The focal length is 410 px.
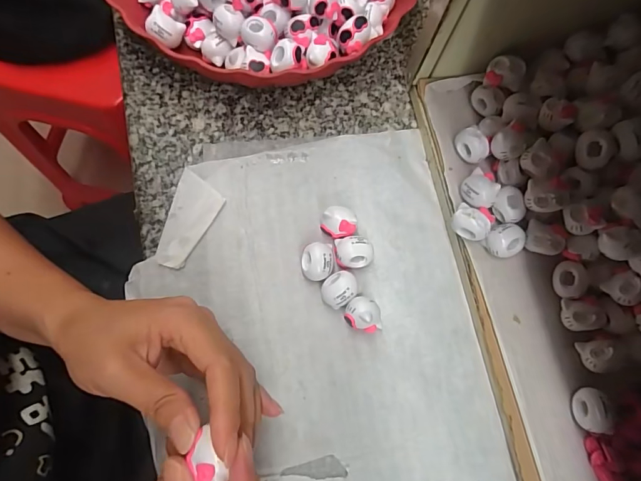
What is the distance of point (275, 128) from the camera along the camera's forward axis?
1.039ft

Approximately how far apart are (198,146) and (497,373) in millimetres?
264

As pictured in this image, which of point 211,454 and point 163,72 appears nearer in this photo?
point 211,454

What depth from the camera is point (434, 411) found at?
0.875 feet

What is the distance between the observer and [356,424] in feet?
0.860

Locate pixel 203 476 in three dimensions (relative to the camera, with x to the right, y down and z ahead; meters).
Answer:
(-0.050, 0.100, 0.172)

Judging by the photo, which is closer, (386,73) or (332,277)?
(332,277)

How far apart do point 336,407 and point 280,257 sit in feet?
0.350

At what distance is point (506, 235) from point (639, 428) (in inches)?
5.61

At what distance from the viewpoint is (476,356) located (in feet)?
0.904

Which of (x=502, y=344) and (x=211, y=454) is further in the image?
(x=502, y=344)

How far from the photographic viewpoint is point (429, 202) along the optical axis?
0.994 ft

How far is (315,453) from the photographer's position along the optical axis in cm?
25.6

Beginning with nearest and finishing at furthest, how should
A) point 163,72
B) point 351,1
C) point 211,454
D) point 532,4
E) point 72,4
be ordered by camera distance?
1. point 211,454
2. point 532,4
3. point 351,1
4. point 163,72
5. point 72,4

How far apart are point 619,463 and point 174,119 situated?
0.379 meters

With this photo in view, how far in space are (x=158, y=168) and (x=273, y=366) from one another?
16.7 cm

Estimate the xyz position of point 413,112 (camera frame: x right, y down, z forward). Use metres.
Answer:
(0.074, -0.102, 0.325)

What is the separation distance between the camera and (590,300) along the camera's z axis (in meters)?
0.265

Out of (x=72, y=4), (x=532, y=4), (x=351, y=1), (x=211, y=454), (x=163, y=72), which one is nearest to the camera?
(x=211, y=454)

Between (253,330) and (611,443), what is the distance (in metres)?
0.235

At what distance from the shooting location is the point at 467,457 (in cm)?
26.0

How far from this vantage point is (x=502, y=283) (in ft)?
0.906

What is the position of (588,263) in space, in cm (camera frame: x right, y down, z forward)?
(17.8, 1.5, 27.0)
